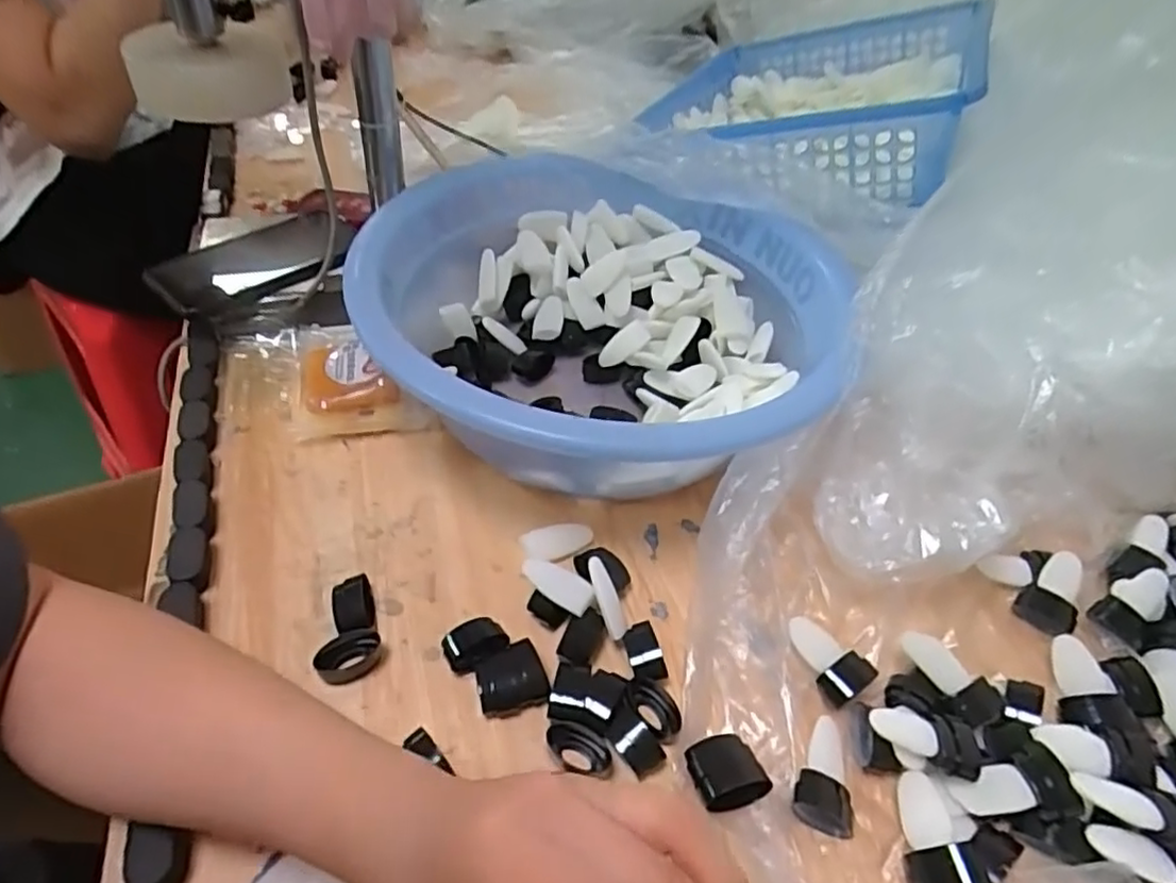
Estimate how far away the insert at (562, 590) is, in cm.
38.8
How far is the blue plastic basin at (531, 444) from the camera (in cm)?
49.9
